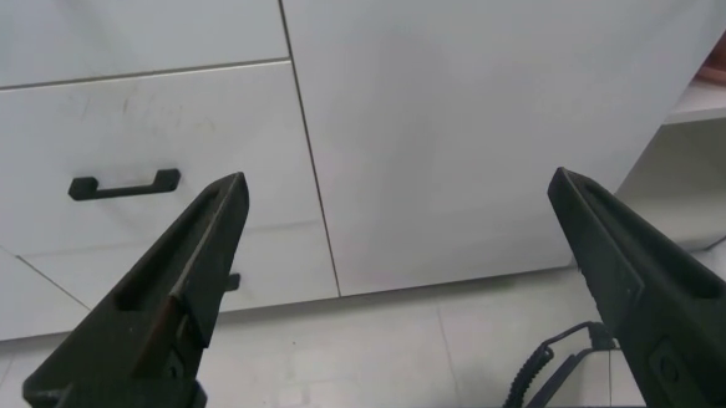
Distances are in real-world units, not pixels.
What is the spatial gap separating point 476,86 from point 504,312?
50.2 cm

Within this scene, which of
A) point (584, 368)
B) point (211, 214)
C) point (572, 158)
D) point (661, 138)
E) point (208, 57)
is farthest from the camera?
point (661, 138)

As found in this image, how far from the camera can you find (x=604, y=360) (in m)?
0.680

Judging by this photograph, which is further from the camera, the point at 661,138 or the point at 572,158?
the point at 661,138

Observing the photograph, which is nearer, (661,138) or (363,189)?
(363,189)

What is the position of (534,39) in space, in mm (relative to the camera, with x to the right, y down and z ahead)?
(145, -140, 337)

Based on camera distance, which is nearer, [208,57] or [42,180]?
[208,57]

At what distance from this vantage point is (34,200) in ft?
1.321

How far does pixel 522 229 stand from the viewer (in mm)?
573

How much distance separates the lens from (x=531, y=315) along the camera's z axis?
729 mm

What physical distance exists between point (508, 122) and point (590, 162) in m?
0.147

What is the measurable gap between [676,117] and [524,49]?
25.0 cm

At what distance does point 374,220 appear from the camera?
0.502m

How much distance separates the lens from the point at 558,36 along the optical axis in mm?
338

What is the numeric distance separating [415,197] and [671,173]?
0.611 meters

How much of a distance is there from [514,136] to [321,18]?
9.34 inches

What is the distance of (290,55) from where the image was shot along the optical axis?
0.321 metres

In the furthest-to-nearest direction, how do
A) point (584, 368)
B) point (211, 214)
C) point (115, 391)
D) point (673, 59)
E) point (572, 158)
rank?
1. point (584, 368)
2. point (572, 158)
3. point (673, 59)
4. point (211, 214)
5. point (115, 391)

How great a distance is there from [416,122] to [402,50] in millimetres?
79

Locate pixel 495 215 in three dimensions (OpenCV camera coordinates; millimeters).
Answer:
(174, 16, 536)

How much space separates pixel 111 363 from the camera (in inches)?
2.60

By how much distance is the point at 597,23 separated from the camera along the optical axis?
13.09 inches

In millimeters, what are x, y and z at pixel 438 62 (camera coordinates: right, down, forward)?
(64, -120, 342)
